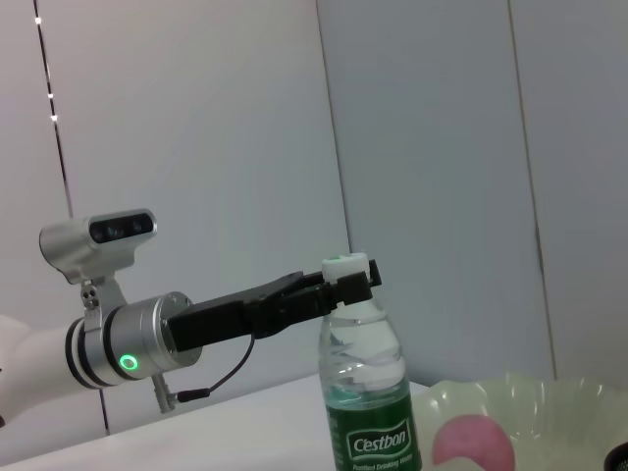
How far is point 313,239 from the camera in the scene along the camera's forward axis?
3.041 ft

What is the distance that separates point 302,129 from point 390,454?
60.9 cm

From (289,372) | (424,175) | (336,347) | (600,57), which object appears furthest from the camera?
(289,372)

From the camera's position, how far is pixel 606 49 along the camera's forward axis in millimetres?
520

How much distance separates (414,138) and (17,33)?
1.696ft

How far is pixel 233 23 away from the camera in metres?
0.87

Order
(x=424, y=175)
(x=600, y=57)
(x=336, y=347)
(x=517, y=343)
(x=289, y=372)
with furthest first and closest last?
(x=289, y=372), (x=424, y=175), (x=517, y=343), (x=600, y=57), (x=336, y=347)

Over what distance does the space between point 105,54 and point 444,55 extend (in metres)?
0.44

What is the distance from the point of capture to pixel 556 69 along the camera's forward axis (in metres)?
0.57

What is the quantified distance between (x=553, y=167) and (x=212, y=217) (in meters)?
0.47

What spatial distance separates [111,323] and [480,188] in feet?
1.40

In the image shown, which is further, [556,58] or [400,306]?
[400,306]

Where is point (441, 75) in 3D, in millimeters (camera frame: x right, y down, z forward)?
(143, -193, 710)

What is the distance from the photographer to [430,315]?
799mm

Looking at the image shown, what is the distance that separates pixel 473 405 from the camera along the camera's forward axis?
609 millimetres

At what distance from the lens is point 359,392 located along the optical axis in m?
0.41

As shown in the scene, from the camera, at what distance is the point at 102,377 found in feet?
1.46

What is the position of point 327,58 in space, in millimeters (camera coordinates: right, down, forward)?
(10, -280, 934)

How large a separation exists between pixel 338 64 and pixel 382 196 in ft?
0.72

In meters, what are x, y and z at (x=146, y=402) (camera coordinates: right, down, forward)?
(-0.240, 0.229, 0.824)

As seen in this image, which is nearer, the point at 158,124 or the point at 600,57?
the point at 600,57

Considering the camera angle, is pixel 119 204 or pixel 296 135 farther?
pixel 296 135

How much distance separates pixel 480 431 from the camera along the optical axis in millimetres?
495
